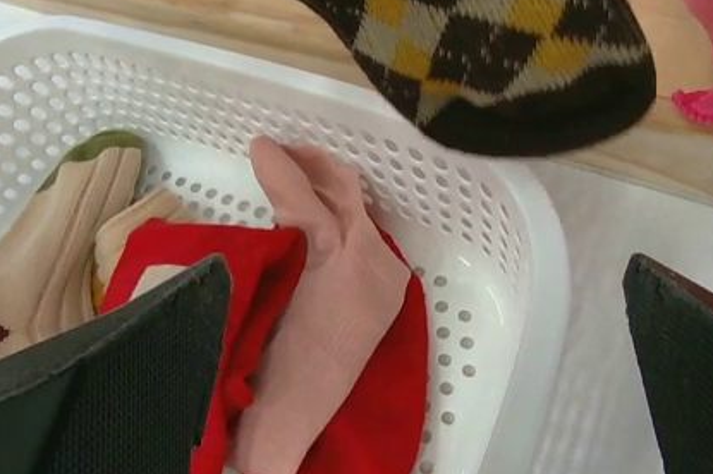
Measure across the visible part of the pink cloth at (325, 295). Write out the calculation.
Real size ≈ 11.7 cm
Endpoints: (318, 435), (333, 157)
Size in pixels = √((333 - 318)² + (435 - 157)²) = 278 px
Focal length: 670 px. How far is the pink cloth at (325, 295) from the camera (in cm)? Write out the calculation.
Distance from the camera = focal length × real size / size in pixels = 670 × 11.7 / 278 = 28.2 cm
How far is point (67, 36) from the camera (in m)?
0.344
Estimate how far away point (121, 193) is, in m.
0.349
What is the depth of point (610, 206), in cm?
31.2
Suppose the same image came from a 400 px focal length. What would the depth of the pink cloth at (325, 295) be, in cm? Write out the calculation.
Distance from the camera = focal length × real size / size in pixels = 400 × 11.7 / 278 = 16.8 cm
